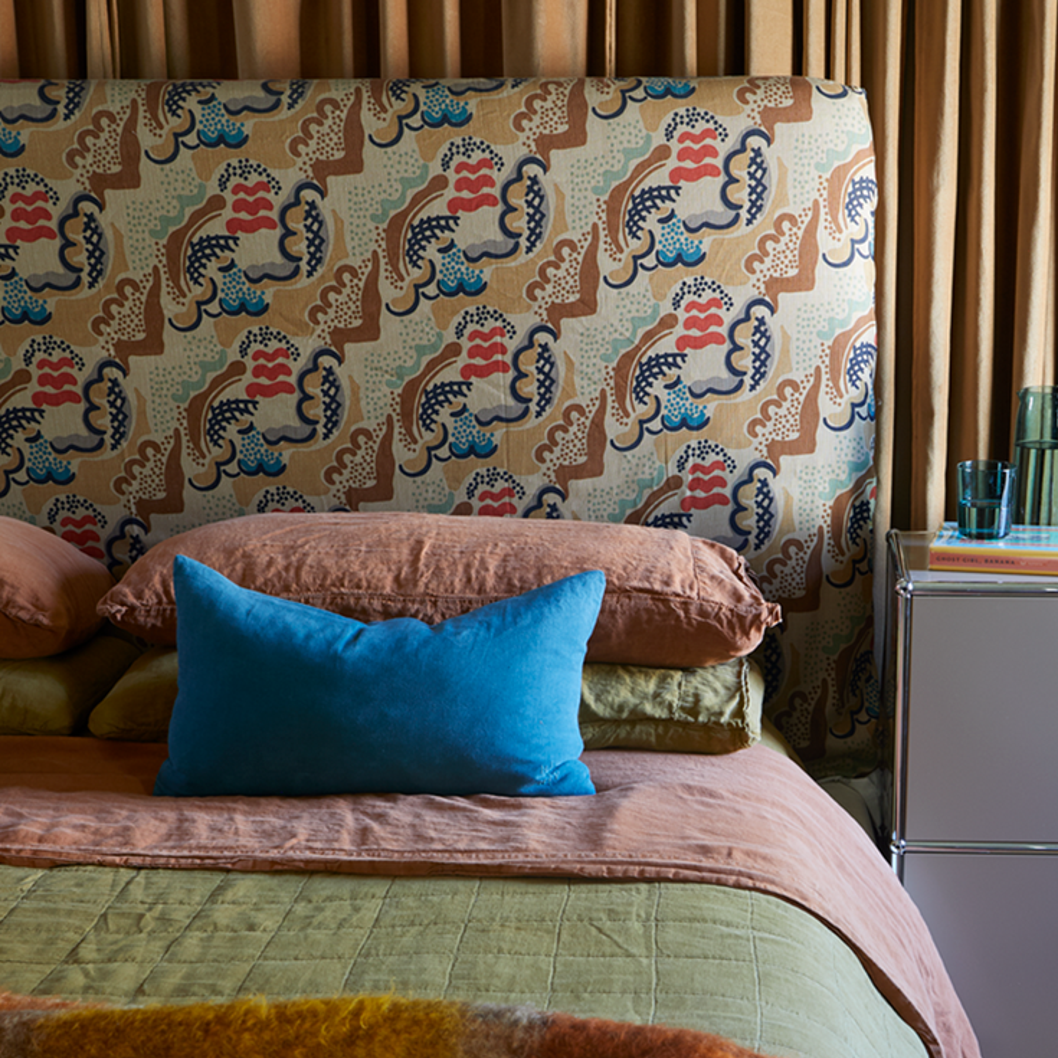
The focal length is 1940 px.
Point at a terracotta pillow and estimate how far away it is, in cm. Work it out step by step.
Pixel: (468, 576)
Endpoints: (140, 559), (779, 611)
Apparent size = √((779 - 140)² + (611 - 559)²) = 641 px
True size ≈ 79.8 cm
Distance = focal length · true size / apparent size = 1940 · 79.8 / 641 = 241.5 cm
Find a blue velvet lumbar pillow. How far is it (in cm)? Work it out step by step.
Pixel: (377, 694)
Endpoints: (179, 698), (576, 694)
Apparent size = √((576 - 179)² + (698 - 694)²) = 397 px
True size ≈ 45.1 cm
Distance = focal length · true size / apparent size = 1940 · 45.1 / 397 = 220.4 cm
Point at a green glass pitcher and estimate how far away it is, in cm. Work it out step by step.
Pixel: (1048, 458)
Endpoints: (1048, 526), (1050, 387)
Apparent size = √((1050 - 1048)² + (526 - 387)²) = 139 px
True size ≈ 19.0 cm
Distance = focal length · true size / apparent size = 1940 · 19.0 / 139 = 265.2 cm
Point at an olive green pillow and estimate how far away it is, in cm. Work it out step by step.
Pixel: (602, 706)
Endpoints: (101, 706), (757, 706)
Apparent size = 757 - 101 = 656 px
True size ≈ 81.4 cm
Distance = focal length · true size / apparent size = 1940 · 81.4 / 656 = 240.7 cm
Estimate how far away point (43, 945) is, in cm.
191.1
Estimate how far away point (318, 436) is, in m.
2.762
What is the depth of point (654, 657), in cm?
241.4
